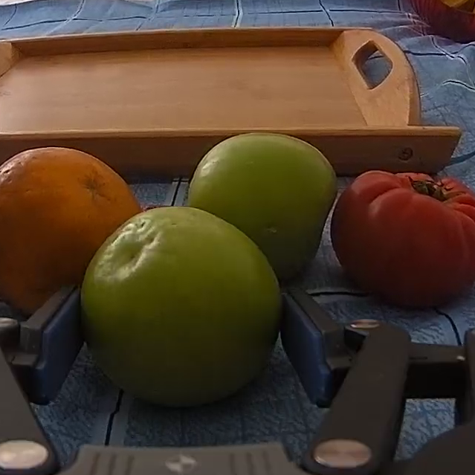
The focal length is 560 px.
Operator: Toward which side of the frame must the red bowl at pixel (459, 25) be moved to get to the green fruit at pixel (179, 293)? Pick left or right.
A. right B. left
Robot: B
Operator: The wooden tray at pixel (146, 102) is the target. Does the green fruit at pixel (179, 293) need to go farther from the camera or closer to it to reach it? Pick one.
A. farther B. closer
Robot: A
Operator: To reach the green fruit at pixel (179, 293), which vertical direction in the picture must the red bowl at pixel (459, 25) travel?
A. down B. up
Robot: A
